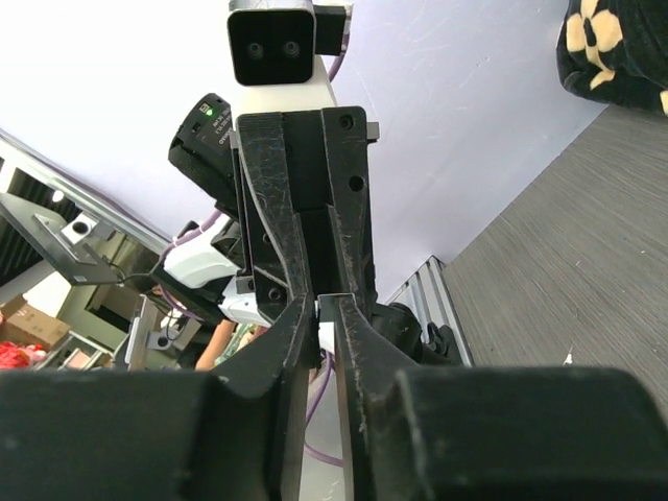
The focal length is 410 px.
measured depth of the spot at pixel (647, 185): 0.441 meters
additional distance the spot at pixel (20, 299) beyond the spot at pixel (559, 102): 2.393 meters
the spot at pixel (542, 312) observed depth: 0.464 meters
